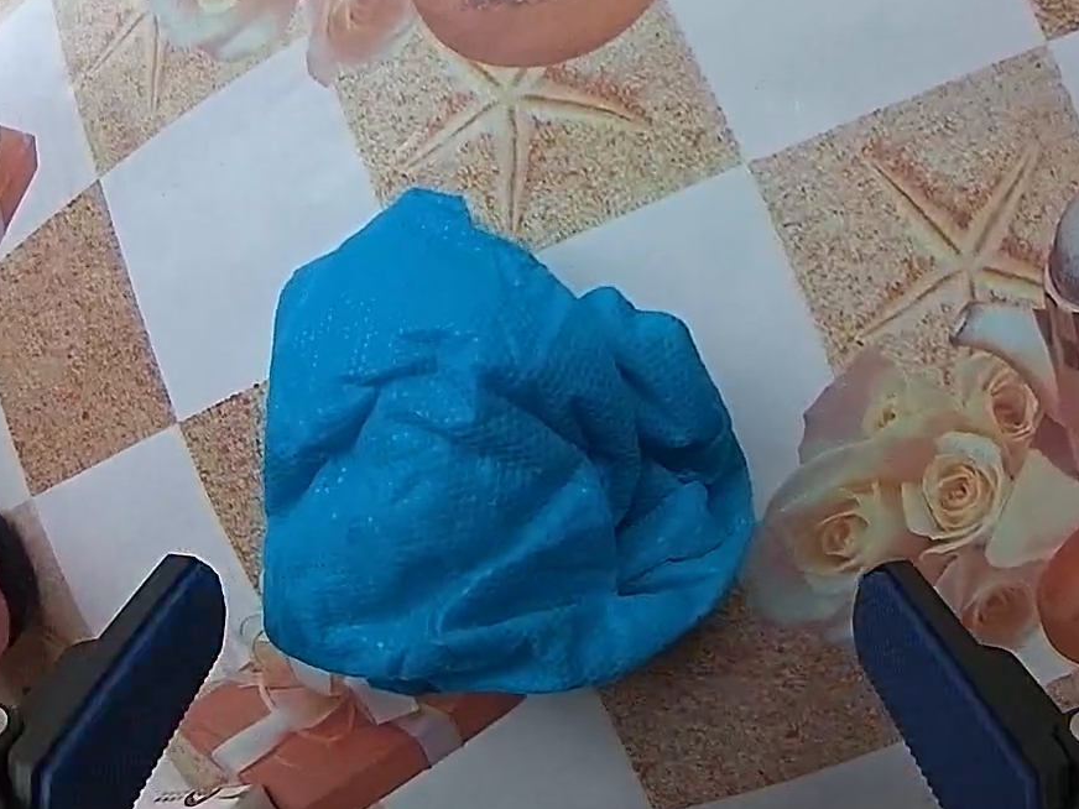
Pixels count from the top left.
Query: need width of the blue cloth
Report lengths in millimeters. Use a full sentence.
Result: The breadth of the blue cloth is about 73 millimeters.
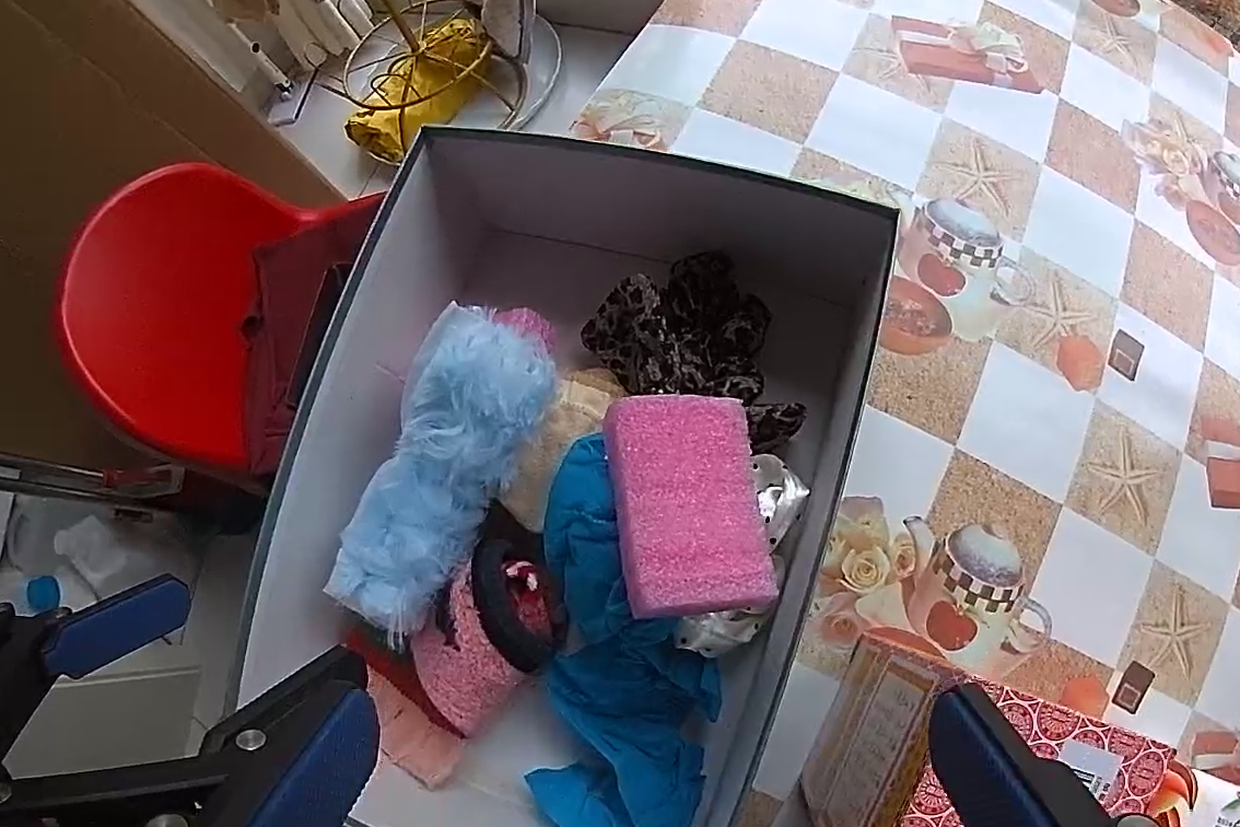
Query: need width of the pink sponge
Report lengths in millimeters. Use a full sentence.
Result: The breadth of the pink sponge is about 44 millimeters.
